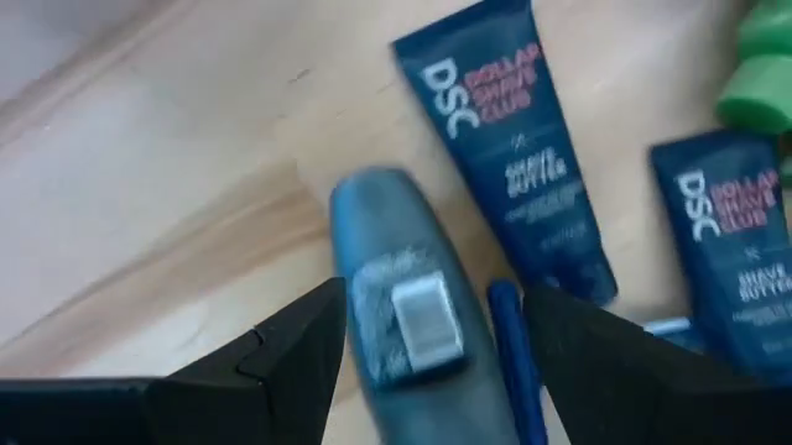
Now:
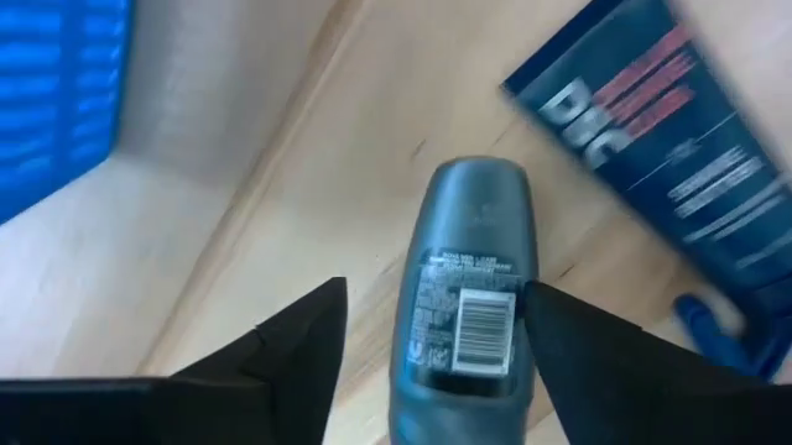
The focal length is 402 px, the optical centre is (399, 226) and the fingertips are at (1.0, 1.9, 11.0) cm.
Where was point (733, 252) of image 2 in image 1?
[537, 235]
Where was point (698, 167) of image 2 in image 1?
[524, 156]
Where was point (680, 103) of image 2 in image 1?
[524, 103]
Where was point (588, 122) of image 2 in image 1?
[453, 97]
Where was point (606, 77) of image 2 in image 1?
[474, 65]
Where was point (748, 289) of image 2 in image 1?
[540, 271]
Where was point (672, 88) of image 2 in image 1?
[521, 90]
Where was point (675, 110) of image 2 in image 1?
[519, 108]
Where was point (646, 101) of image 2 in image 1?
[500, 94]
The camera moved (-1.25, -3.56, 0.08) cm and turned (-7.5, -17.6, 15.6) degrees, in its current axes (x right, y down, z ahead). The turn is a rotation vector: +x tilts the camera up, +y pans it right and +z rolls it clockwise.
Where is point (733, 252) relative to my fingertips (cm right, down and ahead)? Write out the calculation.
Same point in image 1: (537, 235)
Lens distortion: small
Corrected for the turn = (537, 235) rotated by (7.5, 17.6, -15.6) degrees = (687, 116)
Parallax in y = 116 − 252 = -136 px
Pixels from centre = 116 − 226 = -110 px
Depth = (focal length × move down − pixels from centre × move ahead) ÷ parallax = (402 × (-3.56) − (-110) × 0.08) ÷ (-136) = (-1431.12 − (-8.8)) ÷ (-136) = -1422.32 ÷ (-136) = 10.5 cm
Right of the camera ≈ 8.9 cm
Down from the camera ≈ 0.7 cm
From the fingertips = (right, down, depth) − fingertips = (8.9, 0.7, 10.5) − (1.0, 1.9, 11.0) = (7.9, -1.2, -0.5) cm
Is that point where the fingertips would close? no
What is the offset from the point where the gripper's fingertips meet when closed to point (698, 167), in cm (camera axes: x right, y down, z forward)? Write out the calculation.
Same point in image 1: (524, 156)
Lens distortion: small
Corrected for the turn = (524, 156) rotated by (7.5, 17.6, -15.6) degrees = (648, 28)
Parallax in y = 28 − 167 = -139 px
Pixels from centre = 28 − 226 = -198 px
Depth = (focal length × move down − pixels from centre × move ahead) ÷ parallax = (402 × (-3.56) − (-198) × 0.08) ÷ (-139) = (-1431.12 − (-15.84)) ÷ (-139) = -1415.28 ÷ (-139) = 10.2 cm
Right of the camera = (x − centre x) × depth ÷ focal length = (698 − 399) × 10.2 ÷ 402 = 7.6 cm
Down from the camera = (y − centre y) × depth ÷ focal length = (167 − 226) × 10.2 ÷ 402 = -1.5 cm
From the fingertips = (right, down, depth) − fingertips = (7.6, -1.5, 10.2) − (1.0, 1.9, 11.0) = (6.6, -3.4, -0.8) cm
Is that point where the fingertips would close? no
